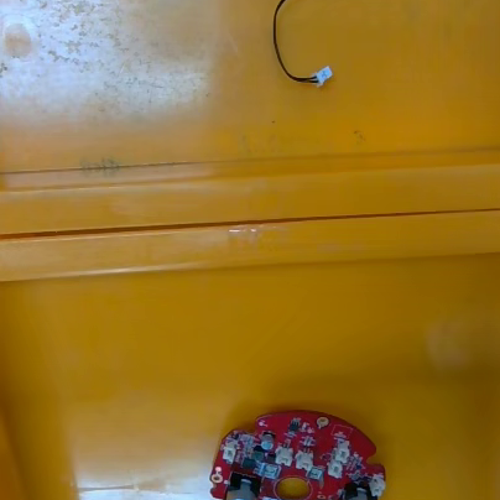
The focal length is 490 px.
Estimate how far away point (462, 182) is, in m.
0.167
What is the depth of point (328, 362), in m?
0.254
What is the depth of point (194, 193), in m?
0.165
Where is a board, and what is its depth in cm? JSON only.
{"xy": [295, 487], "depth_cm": 26.9}
